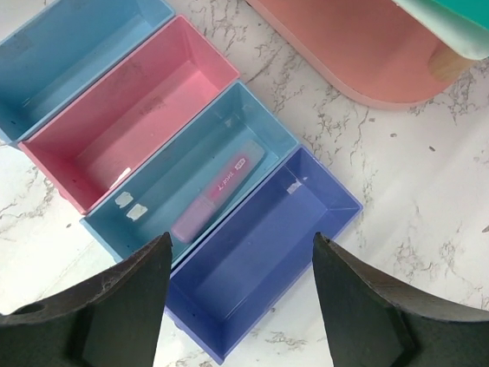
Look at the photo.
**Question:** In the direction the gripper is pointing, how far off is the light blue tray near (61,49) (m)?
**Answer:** 0.229 m

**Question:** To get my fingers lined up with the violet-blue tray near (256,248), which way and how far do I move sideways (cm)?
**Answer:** right by 1.3 cm

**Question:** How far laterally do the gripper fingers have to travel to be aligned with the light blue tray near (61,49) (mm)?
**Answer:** left by 169 mm

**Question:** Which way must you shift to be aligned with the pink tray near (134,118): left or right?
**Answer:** left

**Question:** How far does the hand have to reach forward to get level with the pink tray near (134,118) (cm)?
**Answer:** 19.7 cm

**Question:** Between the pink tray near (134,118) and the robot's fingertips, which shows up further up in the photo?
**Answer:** the pink tray near (134,118)

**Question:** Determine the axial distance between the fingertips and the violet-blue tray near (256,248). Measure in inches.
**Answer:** 3.8 in

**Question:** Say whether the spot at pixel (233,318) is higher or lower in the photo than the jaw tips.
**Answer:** lower

